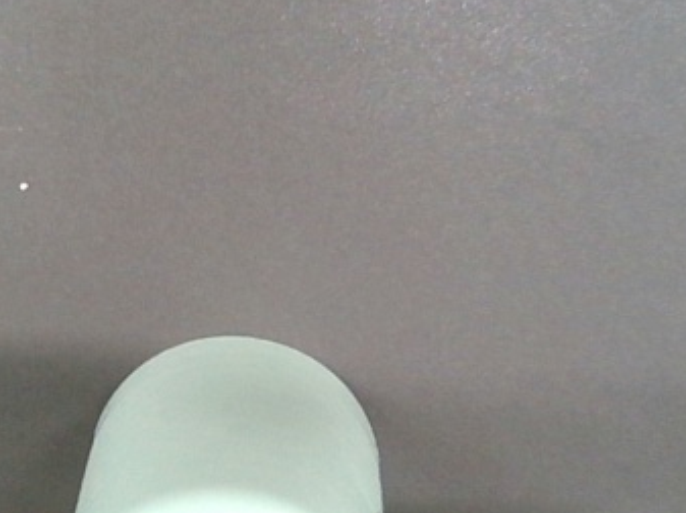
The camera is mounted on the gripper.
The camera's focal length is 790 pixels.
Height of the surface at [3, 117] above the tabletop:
0.0 inches
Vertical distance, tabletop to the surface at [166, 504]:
3.2 inches
